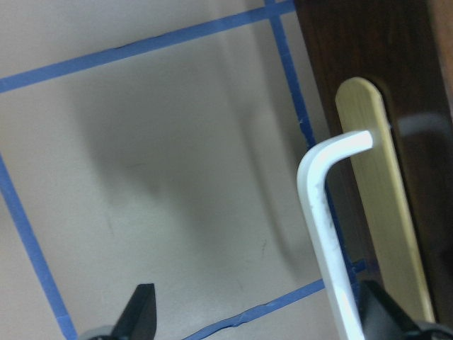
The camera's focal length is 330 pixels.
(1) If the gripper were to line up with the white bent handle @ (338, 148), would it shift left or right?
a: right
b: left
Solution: a: right
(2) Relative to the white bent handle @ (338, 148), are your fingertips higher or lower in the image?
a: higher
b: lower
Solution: b: lower
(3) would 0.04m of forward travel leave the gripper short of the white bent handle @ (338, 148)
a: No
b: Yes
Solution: a: No
